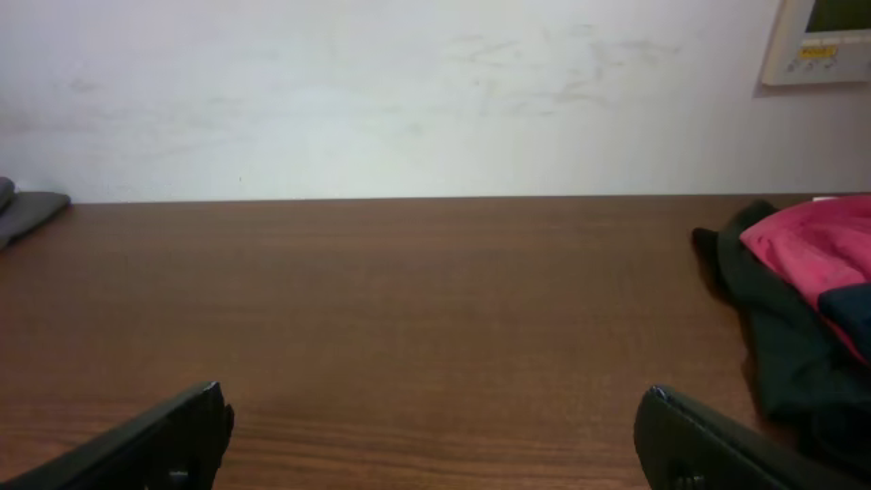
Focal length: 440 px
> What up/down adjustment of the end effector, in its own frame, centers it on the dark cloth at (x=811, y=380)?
13.4cm down
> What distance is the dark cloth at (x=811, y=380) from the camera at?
Around 29.3cm
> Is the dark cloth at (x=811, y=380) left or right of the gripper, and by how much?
25.3cm right
